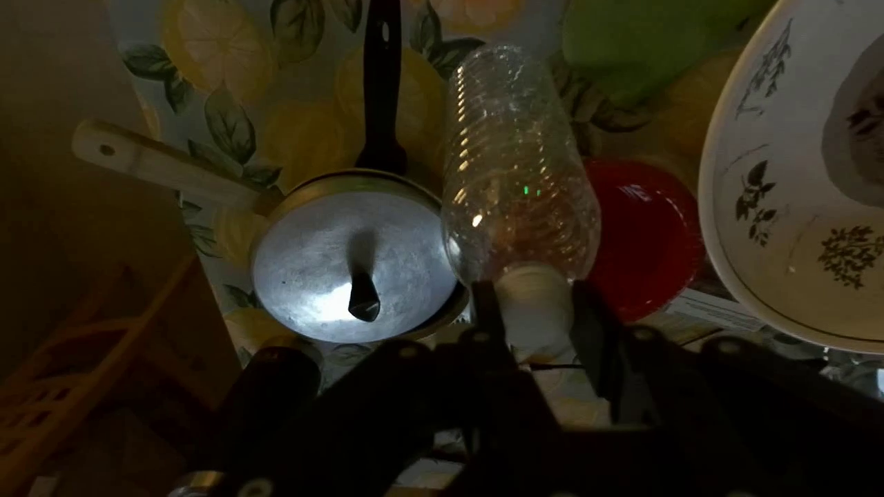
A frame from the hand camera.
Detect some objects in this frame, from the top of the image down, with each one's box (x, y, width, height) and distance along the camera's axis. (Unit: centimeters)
- white floral bowl: [698, 0, 186, 353], 35.7 cm
- green cloth: [563, 0, 211, 108], 31.6 cm
- saucepan: [73, 0, 396, 343], 34.7 cm
- red bowl: [584, 159, 120, 163], 37.6 cm
- metal pot lid: [252, 173, 205, 170], 34.9 cm
- wooden chair: [0, 255, 222, 241], 117.1 cm

